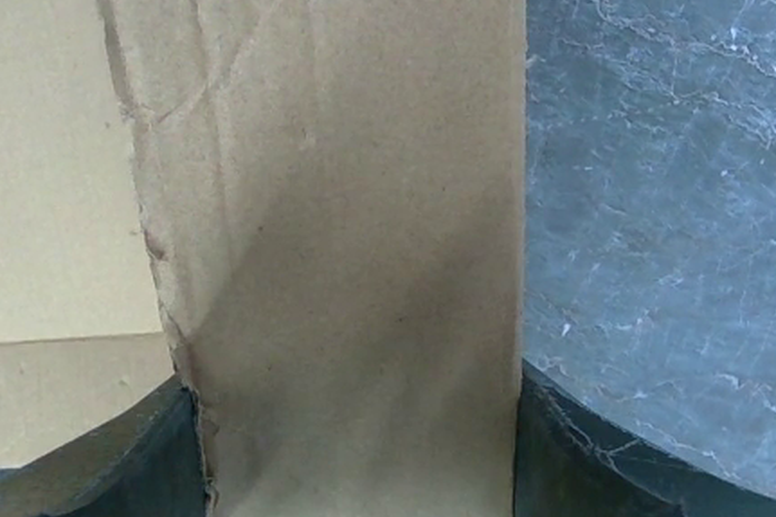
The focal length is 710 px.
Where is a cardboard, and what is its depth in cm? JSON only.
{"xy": [312, 17], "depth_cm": 9.5}
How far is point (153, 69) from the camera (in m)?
0.097
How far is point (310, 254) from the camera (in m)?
0.109
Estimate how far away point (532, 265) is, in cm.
30.6
